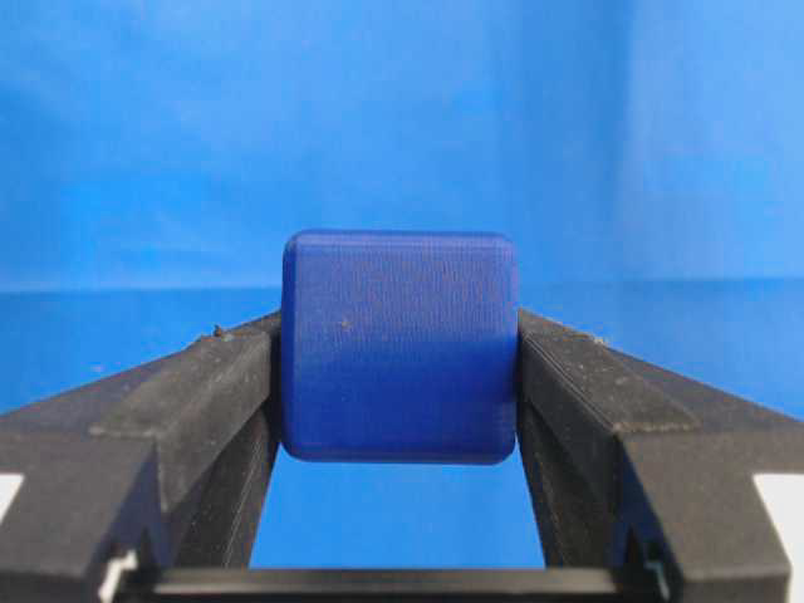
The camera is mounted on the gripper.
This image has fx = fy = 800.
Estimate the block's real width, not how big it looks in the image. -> It's about 4.2 cm across.
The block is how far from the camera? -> Roughly 14.4 cm.
